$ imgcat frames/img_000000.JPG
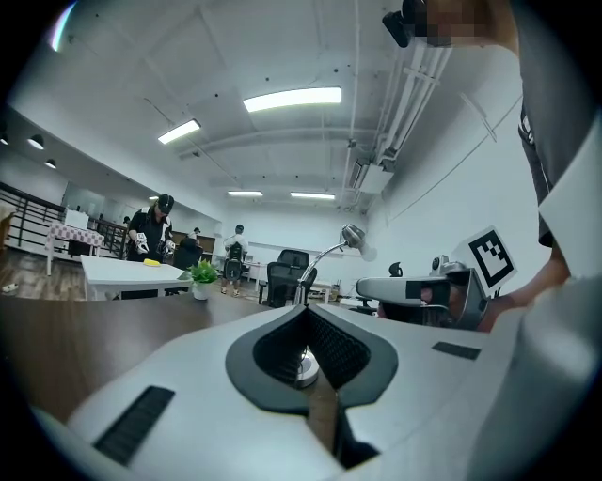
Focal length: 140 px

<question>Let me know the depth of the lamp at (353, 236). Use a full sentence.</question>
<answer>The distance from the camera to the lamp at (353, 236) is 0.37 metres.</answer>
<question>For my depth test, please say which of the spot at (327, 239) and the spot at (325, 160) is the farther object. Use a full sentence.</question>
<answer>Of the spot at (327, 239) and the spot at (325, 160), the camera is farther from the spot at (327, 239).</answer>
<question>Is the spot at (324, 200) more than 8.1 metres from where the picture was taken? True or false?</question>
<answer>false</answer>
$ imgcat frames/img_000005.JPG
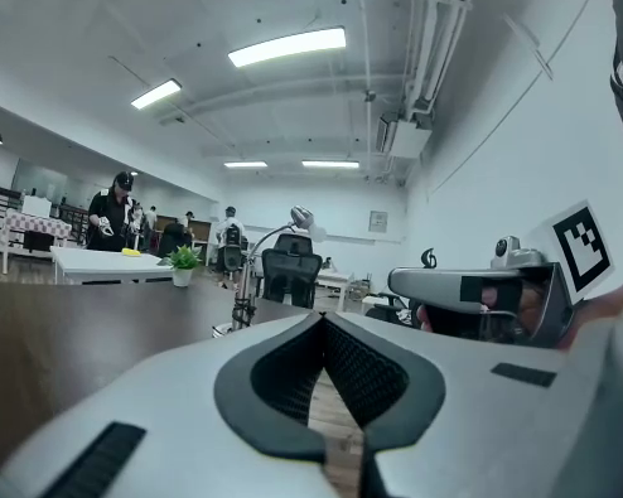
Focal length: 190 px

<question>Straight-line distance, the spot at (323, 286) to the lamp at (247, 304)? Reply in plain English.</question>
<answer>Straight-line distance, the spot at (323, 286) to the lamp at (247, 304): 3.86 metres.</answer>
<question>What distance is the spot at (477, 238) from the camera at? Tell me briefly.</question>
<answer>The depth of the spot at (477, 238) is 1.37 metres.</answer>
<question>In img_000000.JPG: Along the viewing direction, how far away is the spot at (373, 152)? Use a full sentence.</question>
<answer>The spot at (373, 152) lies at roughly 2.18 metres from the camera.</answer>
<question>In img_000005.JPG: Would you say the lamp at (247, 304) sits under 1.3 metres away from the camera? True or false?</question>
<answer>true</answer>
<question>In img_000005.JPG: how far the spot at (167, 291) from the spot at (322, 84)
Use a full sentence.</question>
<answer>Taking depth into account, the spot at (167, 291) and the spot at (322, 84) are 3.11 metres apart.</answer>
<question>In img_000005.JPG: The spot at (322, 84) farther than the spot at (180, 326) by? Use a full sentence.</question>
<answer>With the spot at (180, 326) set to zero depth, the spot at (322, 84) sits at 1.66 metres.</answer>
